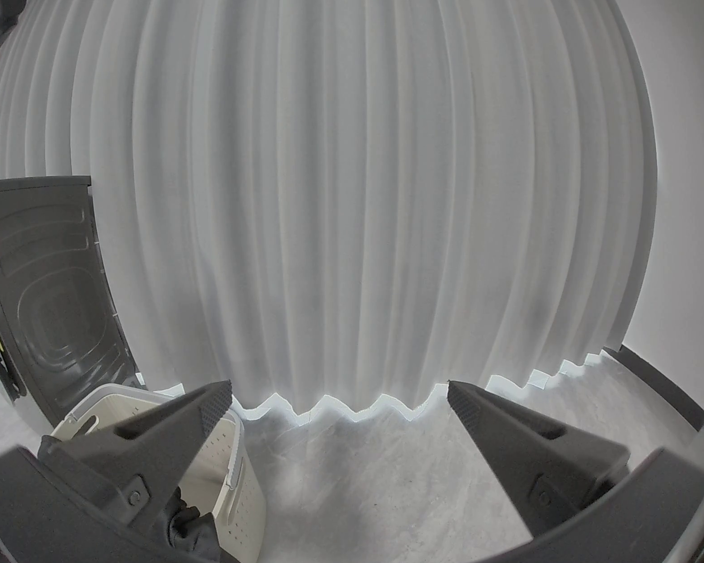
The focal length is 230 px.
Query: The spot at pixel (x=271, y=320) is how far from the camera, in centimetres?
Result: 64.3 cm
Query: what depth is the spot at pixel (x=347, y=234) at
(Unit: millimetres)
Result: 580 mm
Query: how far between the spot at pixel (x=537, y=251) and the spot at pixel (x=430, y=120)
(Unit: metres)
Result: 0.519 m
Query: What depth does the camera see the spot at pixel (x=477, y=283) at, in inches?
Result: 25.9 in
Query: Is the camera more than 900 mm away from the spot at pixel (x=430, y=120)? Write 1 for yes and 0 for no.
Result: 0
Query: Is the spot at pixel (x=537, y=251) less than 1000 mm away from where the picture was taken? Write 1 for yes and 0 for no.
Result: 1
